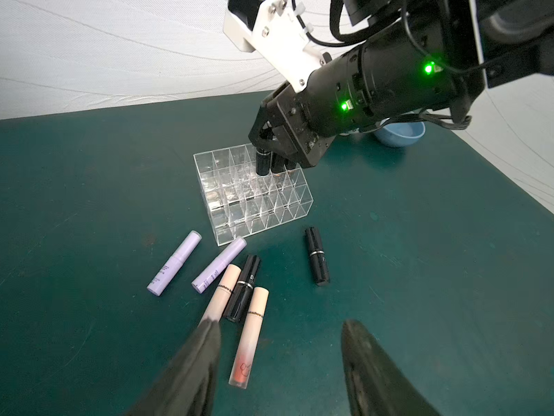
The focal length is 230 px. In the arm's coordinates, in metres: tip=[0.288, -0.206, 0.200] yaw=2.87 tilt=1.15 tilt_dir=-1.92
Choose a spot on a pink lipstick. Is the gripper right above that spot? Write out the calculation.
Pink lipstick: at (249, 335)
Where the gripper would land: (252, 375)
Gap right in the picture ≈ -0.007 m
Gap up in the picture ≈ 0.031 m
Picture right, in the arm's axes = (cos(yaw), sin(yaw)) = (cos(2.87), sin(2.87)) = (-0.963, 0.268)
Picture up, in the arm's axes = (-sin(yaw), cos(yaw)) = (-0.268, -0.963)
Move = gap right × picture right + gap up × picture up = -0.007 × (-0.963, 0.268) + 0.031 × (-0.268, -0.963) = (-0.002, -0.032) m
Goal = tip + move = (0.288, -0.206) + (-0.002, -0.032) = (0.286, -0.238) m
Distance to move = √((-0.002)² + (-0.032)²) = 0.032 m
Lined up (within 0.02 m)? 0.032 ≥ 0.02, so no
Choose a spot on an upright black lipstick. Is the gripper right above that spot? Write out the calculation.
Upright black lipstick: at (264, 162)
Where the gripper would land: (252, 375)
Gap right in the picture ≈ -0.006 m (measured in the arm's xy plane; from this camera angle, the point appears right of the landing spot)
Gap up in the picture ≈ 0.185 m
Picture right, in the arm's axes = (cos(yaw), sin(yaw)) = (cos(2.87), sin(2.87)) = (-0.963, 0.268)
Picture up, in the arm's axes = (-sin(yaw), cos(yaw)) = (-0.268, -0.963)
Move = gap right × picture right + gap up × picture up = -0.006 × (-0.963, 0.268) + 0.185 × (-0.268, -0.963) = (-0.044, -0.180) m
Goal = tip + move = (0.288, -0.206) + (-0.044, -0.180) = (0.244, -0.386) m
Distance to move = √((-0.044)² + (-0.180)²) = 0.185 m
Lined up (within 0.02 m)? 0.185 ≥ 0.02, so no
